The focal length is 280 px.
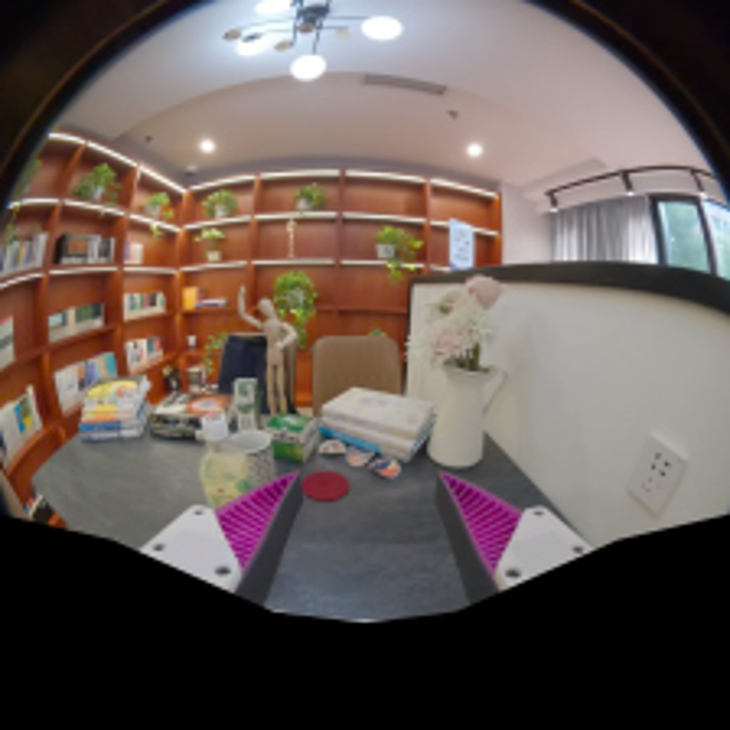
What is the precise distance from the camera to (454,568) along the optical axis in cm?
30.6

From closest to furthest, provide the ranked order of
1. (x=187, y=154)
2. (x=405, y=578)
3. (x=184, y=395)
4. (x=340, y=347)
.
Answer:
(x=405, y=578), (x=184, y=395), (x=340, y=347), (x=187, y=154)

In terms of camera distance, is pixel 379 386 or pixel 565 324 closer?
pixel 565 324

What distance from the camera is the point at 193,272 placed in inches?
95.04

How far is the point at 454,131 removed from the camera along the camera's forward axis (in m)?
1.601

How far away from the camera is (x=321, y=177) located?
2240mm

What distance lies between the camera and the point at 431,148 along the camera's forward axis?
74.74 inches

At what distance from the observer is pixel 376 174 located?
2.204 m

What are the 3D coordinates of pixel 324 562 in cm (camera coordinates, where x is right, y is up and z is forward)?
(-5.9, -27.6, 32.1)

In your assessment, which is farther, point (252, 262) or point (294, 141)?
point (252, 262)

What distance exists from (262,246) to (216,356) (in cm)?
116.2

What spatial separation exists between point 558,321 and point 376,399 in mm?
468

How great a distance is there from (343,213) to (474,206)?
138.7 centimetres

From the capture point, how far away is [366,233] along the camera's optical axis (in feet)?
8.186

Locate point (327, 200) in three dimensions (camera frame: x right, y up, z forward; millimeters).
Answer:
(-374, 1549, 2375)

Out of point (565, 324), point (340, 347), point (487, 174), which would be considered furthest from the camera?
point (487, 174)

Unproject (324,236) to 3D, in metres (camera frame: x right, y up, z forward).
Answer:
(-0.398, 1.187, 2.458)

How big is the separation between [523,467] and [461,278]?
2.057ft

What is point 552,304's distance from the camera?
0.442 metres

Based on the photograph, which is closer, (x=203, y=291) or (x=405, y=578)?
(x=405, y=578)

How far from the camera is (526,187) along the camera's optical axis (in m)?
2.237

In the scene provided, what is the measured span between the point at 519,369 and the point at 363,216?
224.1cm

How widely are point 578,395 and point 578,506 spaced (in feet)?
0.639
